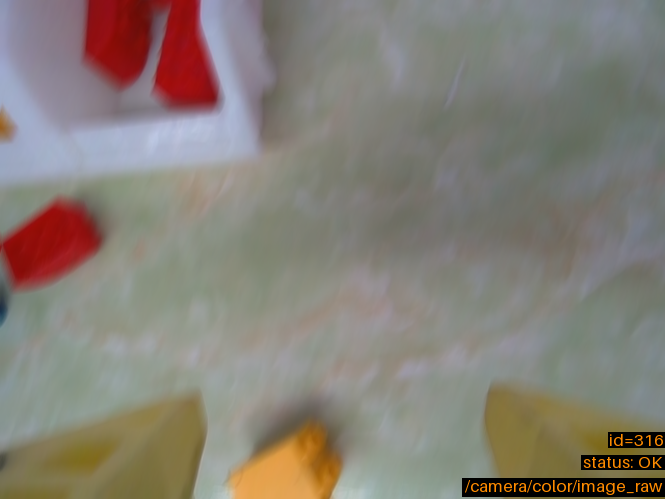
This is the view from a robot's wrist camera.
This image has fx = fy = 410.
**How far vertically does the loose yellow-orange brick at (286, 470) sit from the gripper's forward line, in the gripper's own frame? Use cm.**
Approximately 9.5 centimetres down.

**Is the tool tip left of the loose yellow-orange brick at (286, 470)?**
no

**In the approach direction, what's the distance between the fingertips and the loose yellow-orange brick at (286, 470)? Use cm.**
Close to 5.5 centimetres.

